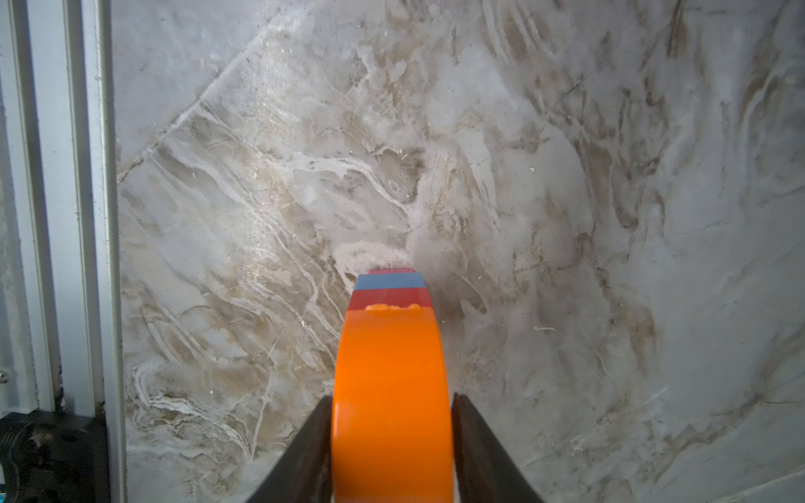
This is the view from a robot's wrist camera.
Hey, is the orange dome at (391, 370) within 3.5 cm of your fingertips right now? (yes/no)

yes

